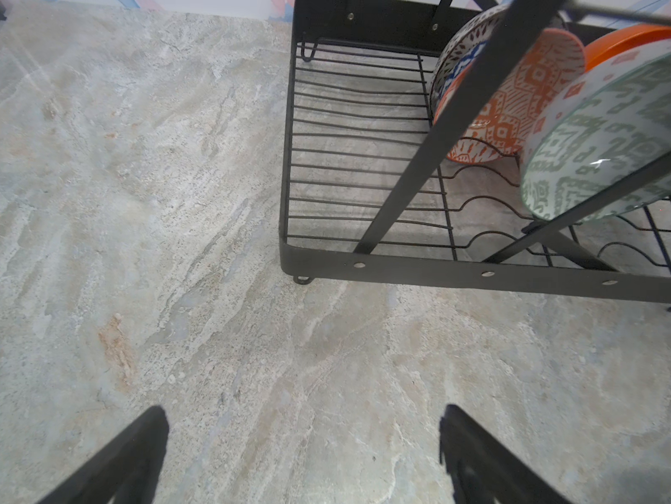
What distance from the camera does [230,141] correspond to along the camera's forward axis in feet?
0.934

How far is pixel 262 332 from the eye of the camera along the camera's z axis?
22.4cm

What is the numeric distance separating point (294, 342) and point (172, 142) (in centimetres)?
22.3

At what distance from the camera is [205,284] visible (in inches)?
8.97

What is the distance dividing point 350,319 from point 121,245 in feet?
0.679

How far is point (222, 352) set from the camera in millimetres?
212

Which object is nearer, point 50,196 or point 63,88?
point 50,196

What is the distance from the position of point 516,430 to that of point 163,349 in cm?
28.2

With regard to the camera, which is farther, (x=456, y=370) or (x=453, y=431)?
(x=456, y=370)

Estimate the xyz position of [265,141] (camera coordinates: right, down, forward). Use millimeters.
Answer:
(-76, -109, 293)

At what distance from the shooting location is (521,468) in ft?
0.234

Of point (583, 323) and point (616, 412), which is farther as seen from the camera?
point (583, 323)

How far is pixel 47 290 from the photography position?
201mm

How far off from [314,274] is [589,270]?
0.634 ft

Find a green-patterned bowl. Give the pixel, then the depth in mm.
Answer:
(614, 130), 209 mm

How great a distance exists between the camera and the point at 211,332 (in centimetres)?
21.5

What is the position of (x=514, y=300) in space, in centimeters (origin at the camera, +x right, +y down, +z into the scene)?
(16.4, 4.2, 28.1)

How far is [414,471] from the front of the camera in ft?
0.690
